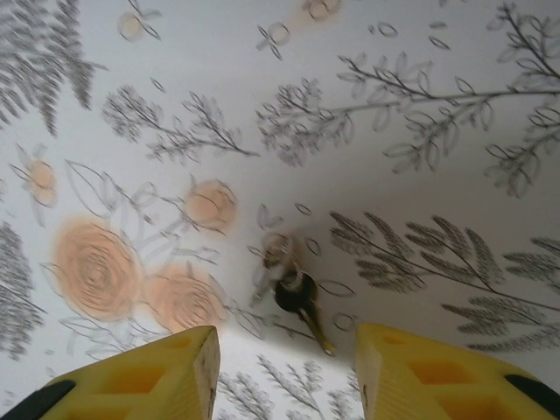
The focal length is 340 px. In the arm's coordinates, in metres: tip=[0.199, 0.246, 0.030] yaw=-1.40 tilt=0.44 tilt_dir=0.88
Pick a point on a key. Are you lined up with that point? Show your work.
Key: pixel (296, 290)
Where the gripper would land: (303, 313)
Offset right in the picture ≈ -0.003 m
Offset up in the picture ≈ 0.008 m
Picture right, in the arm's axes = (cos(yaw), sin(yaw)) = (cos(-1.40), sin(-1.40)) = (0.170, -0.985)
Picture up, in the arm's axes = (-sin(yaw), cos(yaw)) = (0.985, 0.170)
Move = offset right · picture right + offset up · picture up = -0.003 · (0.170, -0.985) + 0.008 · (0.985, 0.170) = (0.007, 0.004) m
Target = tip + move = (0.199, 0.246) + (0.007, 0.004) = (0.206, 0.250) m
Length of the move = √(0.007² + 0.004²) = 0.008 m
Lined up (within 0.02 m)? 0.008 < 0.02, so yes
